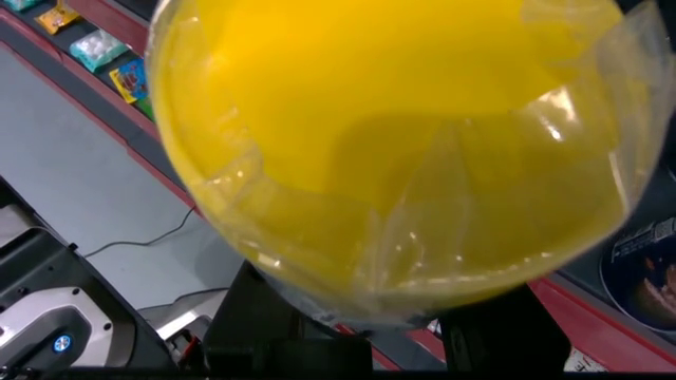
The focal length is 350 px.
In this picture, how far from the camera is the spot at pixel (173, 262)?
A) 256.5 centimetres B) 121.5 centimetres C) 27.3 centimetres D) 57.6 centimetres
B
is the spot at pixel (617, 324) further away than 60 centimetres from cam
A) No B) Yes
A
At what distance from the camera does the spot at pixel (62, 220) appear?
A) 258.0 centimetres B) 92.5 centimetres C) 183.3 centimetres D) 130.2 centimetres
D
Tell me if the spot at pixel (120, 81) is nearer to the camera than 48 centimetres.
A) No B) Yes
A
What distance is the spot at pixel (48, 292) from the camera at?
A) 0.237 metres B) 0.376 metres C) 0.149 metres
B
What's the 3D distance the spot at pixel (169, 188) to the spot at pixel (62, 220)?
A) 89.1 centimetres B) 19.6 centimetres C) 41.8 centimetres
C
